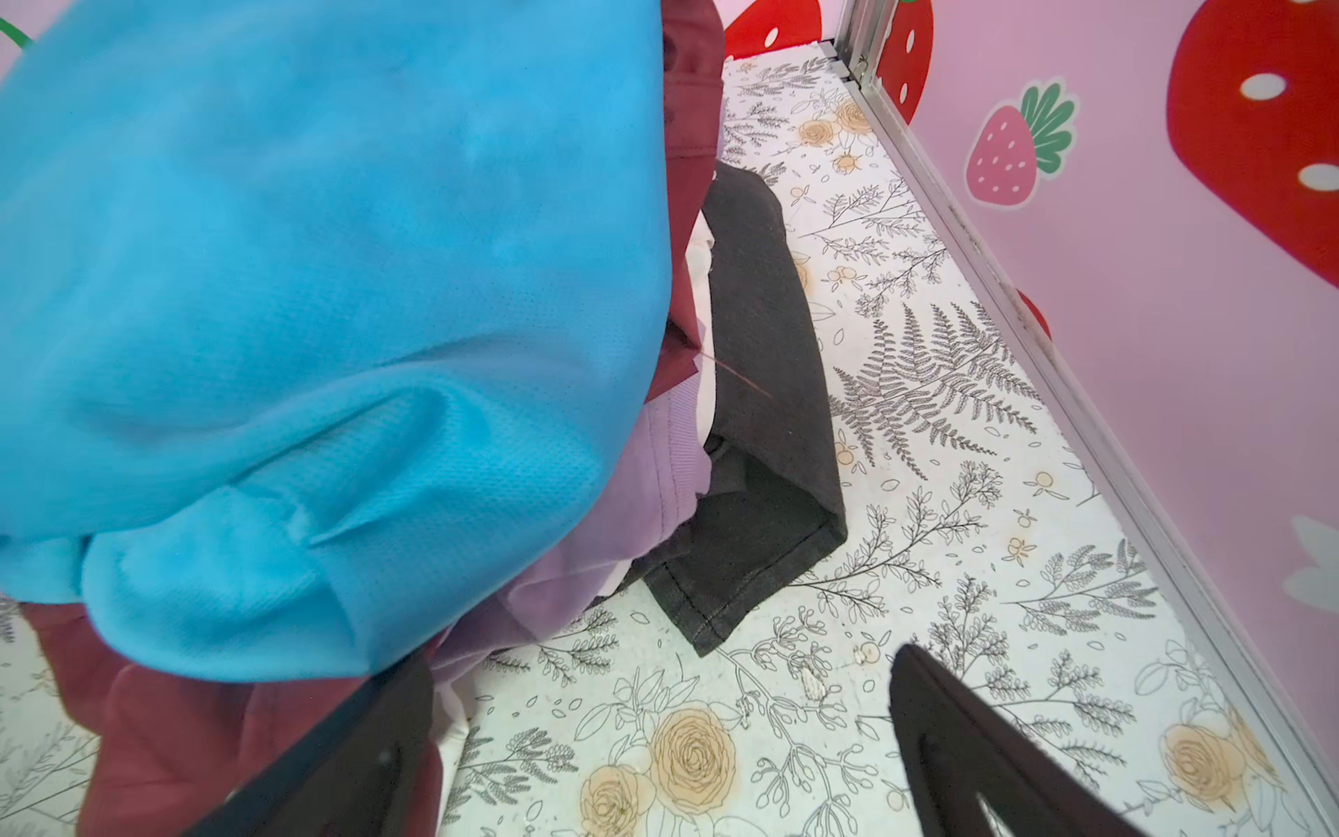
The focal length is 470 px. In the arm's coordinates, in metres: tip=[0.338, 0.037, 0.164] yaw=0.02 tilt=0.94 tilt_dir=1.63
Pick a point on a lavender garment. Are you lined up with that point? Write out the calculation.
Lavender garment: pixel (662, 472)
Going straight down, the gripper lands at: (676, 670)
Offset right in the image ≈ -0.001 m
Offset up in the image ≈ 0.062 m
Image right, in the arm's axes = (cos(yaw), sin(yaw)) = (cos(0.02), sin(0.02)) = (1.000, 0.020)
Image up, in the arm's axes = (-sin(yaw), cos(yaw)) = (-0.020, 1.000)
Move = offset right × image right + offset up × image up = -0.001 × (1.000, 0.020) + 0.062 × (-0.020, 1.000) = (-0.002, 0.062) m
Target = tip + move = (0.338, 0.037) + (-0.002, 0.062) = (0.336, 0.099) m
Distance to move = √((-0.002)² + 0.062²) = 0.062 m
Lined up (within 0.02 m)? 0.062 ≥ 0.02, so no
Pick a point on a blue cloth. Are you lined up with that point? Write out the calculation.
Blue cloth: pixel (337, 234)
Going straight down, the gripper lands at: (676, 670)
Offset right in the image ≈ -0.067 m
Offset up in the image ≈ 0.080 m
Image right, in the arm's axes = (cos(yaw), sin(yaw)) = (cos(0.02), sin(0.02)) = (1.000, 0.020)
Image up, in the arm's axes = (-sin(yaw), cos(yaw)) = (-0.020, 1.000)
Move = offset right × image right + offset up × image up = -0.067 × (1.000, 0.020) + 0.080 × (-0.020, 1.000) = (-0.069, 0.079) m
Target = tip + move = (0.338, 0.037) + (-0.069, 0.079) = (0.269, 0.116) m
Distance to move = √((-0.069)² + 0.079²) = 0.105 m
Lined up (within 0.02 m)? 0.105 ≥ 0.02, so no
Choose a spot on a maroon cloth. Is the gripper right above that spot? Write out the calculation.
Maroon cloth: pixel (169, 777)
Going straight down, the gripper lands at: (676, 670)
Offset right in the image ≈ -0.166 m
Offset up in the image ≈ -0.028 m
Image right, in the arm's axes = (cos(yaw), sin(yaw)) = (cos(0.02), sin(0.02)) = (1.000, 0.020)
Image up, in the arm's axes = (-sin(yaw), cos(yaw)) = (-0.020, 1.000)
Move = offset right × image right + offset up × image up = -0.166 × (1.000, 0.020) + (-0.028) × (-0.020, 1.000) = (-0.165, -0.031) m
Target = tip + move = (0.338, 0.037) + (-0.165, -0.031) = (0.173, 0.006) m
Distance to move = √((-0.165)² + (-0.031)²) = 0.168 m
Lined up (within 0.02 m)? 0.168 ≥ 0.02, so no
